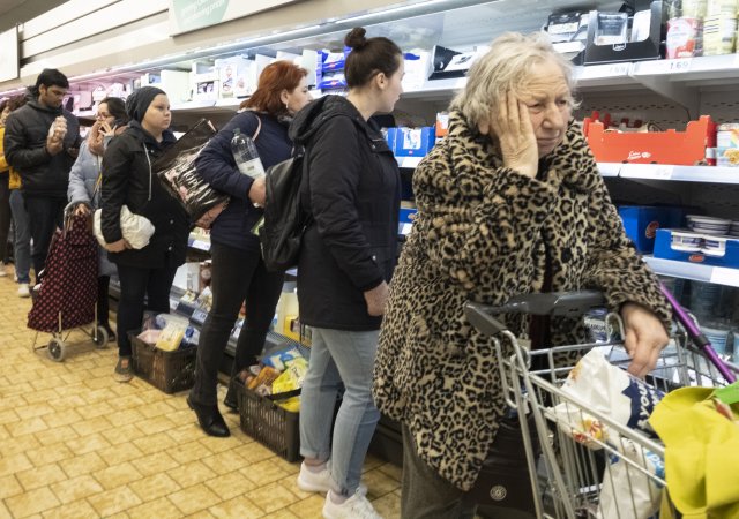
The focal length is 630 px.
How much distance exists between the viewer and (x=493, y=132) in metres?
1.31

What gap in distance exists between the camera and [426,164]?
4.22ft

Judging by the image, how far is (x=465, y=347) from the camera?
51.1 inches

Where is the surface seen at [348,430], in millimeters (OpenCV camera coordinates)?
(-74, 597, 2203)

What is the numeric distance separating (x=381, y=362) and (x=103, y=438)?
2.01 metres

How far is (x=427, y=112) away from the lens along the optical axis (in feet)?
10.9

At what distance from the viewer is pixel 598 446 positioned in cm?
103

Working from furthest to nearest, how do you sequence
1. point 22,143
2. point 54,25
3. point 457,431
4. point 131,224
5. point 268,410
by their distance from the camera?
point 54,25 > point 22,143 > point 131,224 > point 268,410 > point 457,431

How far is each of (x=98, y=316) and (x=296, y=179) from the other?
2.79 m

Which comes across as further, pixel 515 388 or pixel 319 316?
pixel 319 316

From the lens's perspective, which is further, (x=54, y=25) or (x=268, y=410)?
(x=54, y=25)

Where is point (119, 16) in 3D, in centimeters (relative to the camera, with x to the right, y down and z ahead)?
(-225, -218, 569)

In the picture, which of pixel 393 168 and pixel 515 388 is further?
pixel 393 168

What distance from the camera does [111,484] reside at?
2549 millimetres

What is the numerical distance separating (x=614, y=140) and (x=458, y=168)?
114 cm

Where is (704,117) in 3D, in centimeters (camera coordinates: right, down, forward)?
(104, -44, 196)

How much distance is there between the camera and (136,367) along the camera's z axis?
379cm

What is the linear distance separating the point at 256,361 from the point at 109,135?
179 cm

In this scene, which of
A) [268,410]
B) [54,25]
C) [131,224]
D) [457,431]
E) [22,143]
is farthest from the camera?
[54,25]

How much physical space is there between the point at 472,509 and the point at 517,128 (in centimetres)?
102

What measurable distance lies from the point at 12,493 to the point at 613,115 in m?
2.86

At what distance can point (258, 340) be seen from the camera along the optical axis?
10.3 feet

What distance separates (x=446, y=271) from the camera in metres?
1.25
